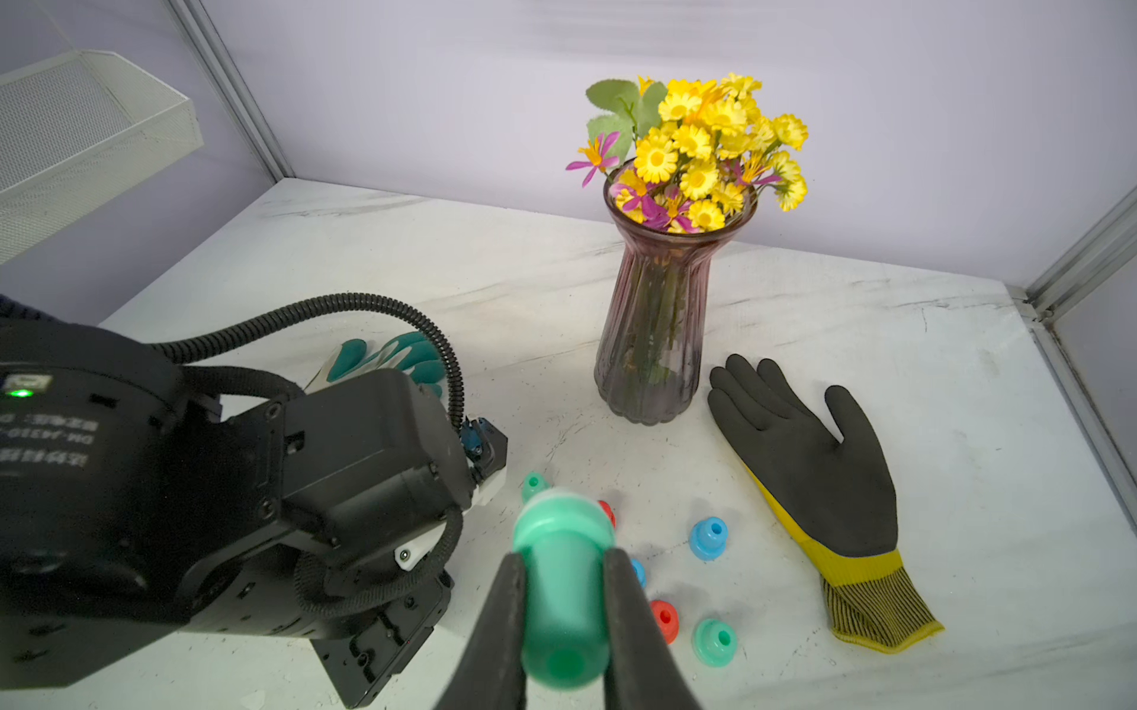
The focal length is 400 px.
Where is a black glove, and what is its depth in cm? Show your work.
Pixel: (823, 479)
Edges: (782, 523), (886, 464)
Apparent size = √((886 - 782)² + (523 - 464)²) = 120 px
Actual size ≈ 9.9 cm
Depth = focal length × actual size / apparent size = 400 × 9.9 / 120 = 33.0 cm
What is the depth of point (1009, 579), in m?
0.30
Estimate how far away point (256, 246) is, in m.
0.61
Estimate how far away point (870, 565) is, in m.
0.30
